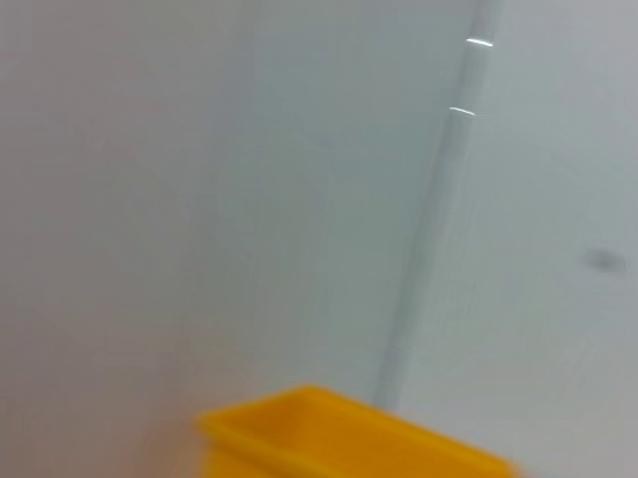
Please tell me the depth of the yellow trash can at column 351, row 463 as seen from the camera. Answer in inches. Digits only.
22.2
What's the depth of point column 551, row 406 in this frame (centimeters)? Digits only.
77.6
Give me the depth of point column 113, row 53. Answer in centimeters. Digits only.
39.4
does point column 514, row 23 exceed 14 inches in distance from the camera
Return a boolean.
True
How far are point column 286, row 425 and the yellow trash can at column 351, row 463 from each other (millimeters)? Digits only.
71
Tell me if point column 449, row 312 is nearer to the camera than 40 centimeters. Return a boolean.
False
